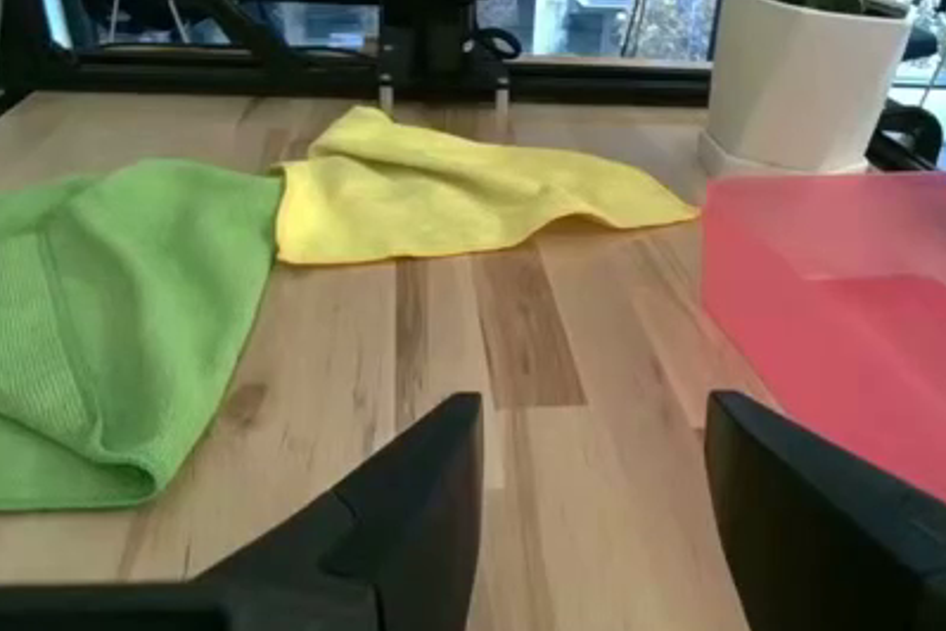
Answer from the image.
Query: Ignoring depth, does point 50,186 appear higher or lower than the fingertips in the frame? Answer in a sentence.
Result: In the frame, point 50,186 appears higher than the fingertips.
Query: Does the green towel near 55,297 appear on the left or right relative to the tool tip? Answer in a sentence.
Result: The side of the gripper that the green towel near 55,297 is on is the left.
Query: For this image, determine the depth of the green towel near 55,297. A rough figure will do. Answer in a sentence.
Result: The camera's distance to the green towel near 55,297 comes out to 384 mm.
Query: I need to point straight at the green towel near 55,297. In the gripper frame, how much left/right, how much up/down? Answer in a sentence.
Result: To center the green towel near 55,297 on the tool axis, the gripper moves 248 mm left and 82 mm down.
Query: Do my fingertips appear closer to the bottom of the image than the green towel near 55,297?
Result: Yes.
